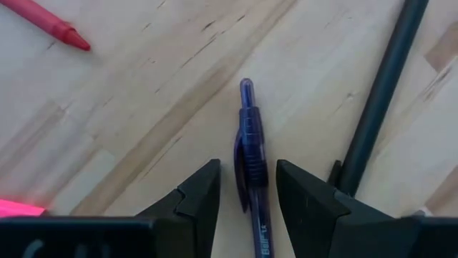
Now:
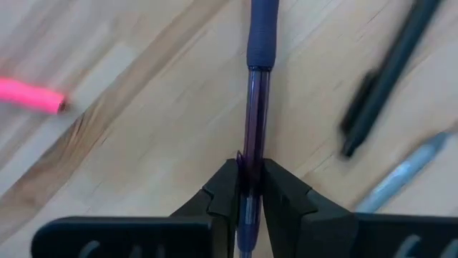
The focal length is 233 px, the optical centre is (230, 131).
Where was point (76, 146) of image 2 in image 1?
hidden
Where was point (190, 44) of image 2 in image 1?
[167, 149]
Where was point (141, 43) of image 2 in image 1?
[121, 151]
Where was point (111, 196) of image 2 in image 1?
out of view
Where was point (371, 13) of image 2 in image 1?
[333, 109]
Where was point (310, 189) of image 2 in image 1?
on the gripper
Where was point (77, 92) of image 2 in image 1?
[56, 200]
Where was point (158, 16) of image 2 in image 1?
[137, 126]
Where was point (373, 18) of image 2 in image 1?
[335, 113]
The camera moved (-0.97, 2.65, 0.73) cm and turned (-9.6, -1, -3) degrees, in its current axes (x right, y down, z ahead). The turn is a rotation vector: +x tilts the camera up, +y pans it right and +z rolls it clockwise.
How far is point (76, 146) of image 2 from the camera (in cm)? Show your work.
Same point in image 1: hidden, so can't triangulate
Estimated depth ≈ 10.4 cm
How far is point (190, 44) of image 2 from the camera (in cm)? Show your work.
Same point in image 1: (167, 149)
Lens distortion: small
Without the rotation = (167, 149) rotated by (9.6, 1, 3) degrees = (171, 107)
Parallax in y = 107 - 44 = 63 px
Pixels from centre = 107 - 131 = -24 px
Depth = (focal length · move down - pixels from centre · move ahead) / parallax = (233 · 2.65 - (-24) · 0.73) / 63 = (617.45 - (-17.52)) / 63 = 634.97 / 63 = 10.1 cm
